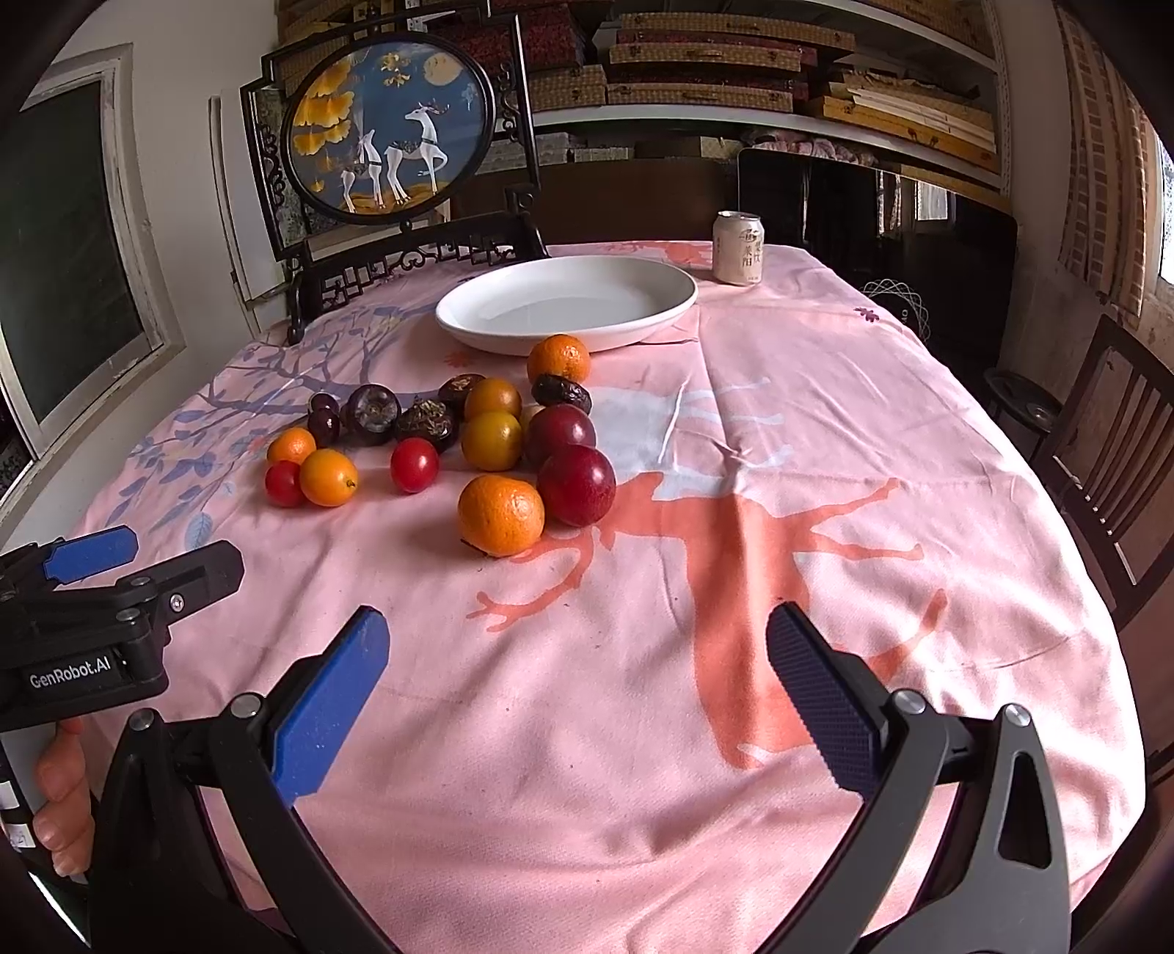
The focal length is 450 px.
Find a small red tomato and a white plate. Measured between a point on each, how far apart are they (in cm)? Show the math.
Small red tomato: pixel (413, 459), depth: about 24.5 cm
White plate: pixel (601, 299), depth: about 45.6 cm
Gap in the image plane: about 21.4 cm
Depth gap = 45.6 - 24.5 = 21.1 cm
Distance = sqrt(gap in the image plane^2 + depth gap^2) = sqrt(21.4^2 + 21.1^2) = 30.1 cm
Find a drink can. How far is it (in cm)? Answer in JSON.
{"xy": [739, 233], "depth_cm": 45.4}
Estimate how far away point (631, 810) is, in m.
0.12
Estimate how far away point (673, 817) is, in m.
0.12
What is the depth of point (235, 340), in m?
1.14
